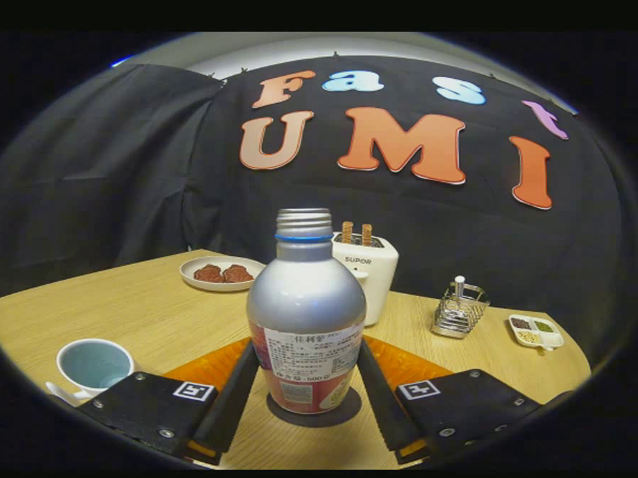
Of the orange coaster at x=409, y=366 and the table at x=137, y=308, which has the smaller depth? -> orange coaster
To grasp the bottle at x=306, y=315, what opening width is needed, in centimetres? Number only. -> 6.1
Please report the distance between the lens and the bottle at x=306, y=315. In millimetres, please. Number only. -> 103
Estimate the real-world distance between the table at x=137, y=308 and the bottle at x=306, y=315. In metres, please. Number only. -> 0.380
